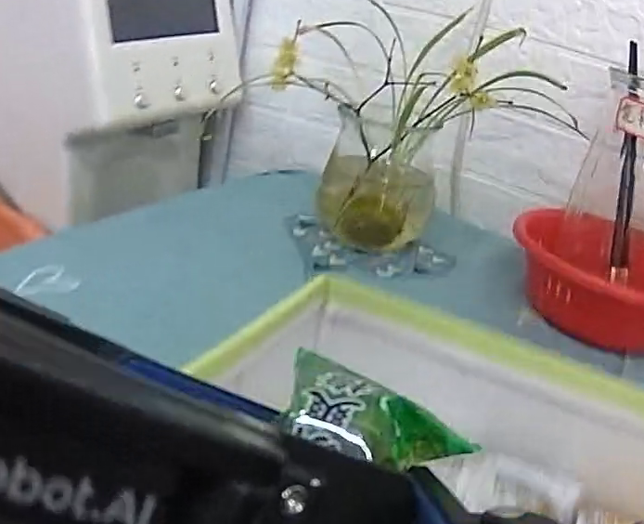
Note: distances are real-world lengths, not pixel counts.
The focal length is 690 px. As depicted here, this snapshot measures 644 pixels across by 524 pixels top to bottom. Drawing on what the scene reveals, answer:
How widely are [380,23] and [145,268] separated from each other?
1.243ft

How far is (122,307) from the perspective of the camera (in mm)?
476

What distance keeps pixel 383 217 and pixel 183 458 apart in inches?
21.69

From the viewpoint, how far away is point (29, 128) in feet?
2.38

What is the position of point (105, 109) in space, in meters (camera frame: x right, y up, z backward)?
(-0.215, 0.155, -0.659)

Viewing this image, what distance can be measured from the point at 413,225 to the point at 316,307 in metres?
0.29

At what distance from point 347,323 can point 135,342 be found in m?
0.16

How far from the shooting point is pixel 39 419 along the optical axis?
0.199ft

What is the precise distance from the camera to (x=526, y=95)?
0.64 meters

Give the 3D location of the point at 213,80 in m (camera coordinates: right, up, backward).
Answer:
(-0.123, 0.210, -0.775)

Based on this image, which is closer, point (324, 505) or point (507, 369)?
point (324, 505)

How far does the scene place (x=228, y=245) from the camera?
59.2cm

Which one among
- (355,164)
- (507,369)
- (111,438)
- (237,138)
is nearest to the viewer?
(111,438)

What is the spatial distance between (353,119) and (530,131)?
0.19 meters

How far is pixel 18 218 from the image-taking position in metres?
0.76

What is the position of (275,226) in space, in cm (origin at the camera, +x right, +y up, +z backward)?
(-4.4, 3.4, -64.9)

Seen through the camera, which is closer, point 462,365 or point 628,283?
point 462,365

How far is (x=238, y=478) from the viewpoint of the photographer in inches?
2.93

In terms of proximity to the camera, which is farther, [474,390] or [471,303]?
[471,303]

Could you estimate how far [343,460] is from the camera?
0.13 meters

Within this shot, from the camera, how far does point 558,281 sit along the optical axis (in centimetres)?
51.4

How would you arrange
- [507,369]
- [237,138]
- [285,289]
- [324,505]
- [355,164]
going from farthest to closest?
1. [237,138]
2. [355,164]
3. [285,289]
4. [507,369]
5. [324,505]

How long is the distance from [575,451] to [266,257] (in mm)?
331
